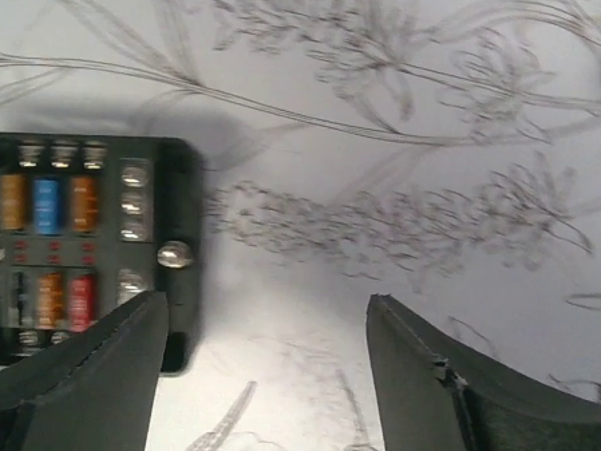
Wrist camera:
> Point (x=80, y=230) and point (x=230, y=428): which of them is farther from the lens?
Point (x=230, y=428) lies farther out.
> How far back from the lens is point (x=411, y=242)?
Estimated at 0.22 m.
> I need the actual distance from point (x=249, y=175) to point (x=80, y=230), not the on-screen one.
Estimated: 0.07 m.
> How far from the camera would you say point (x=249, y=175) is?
Point (x=249, y=175) sits about 0.22 m away.
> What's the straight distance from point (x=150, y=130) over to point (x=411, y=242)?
That's roughly 0.12 m.
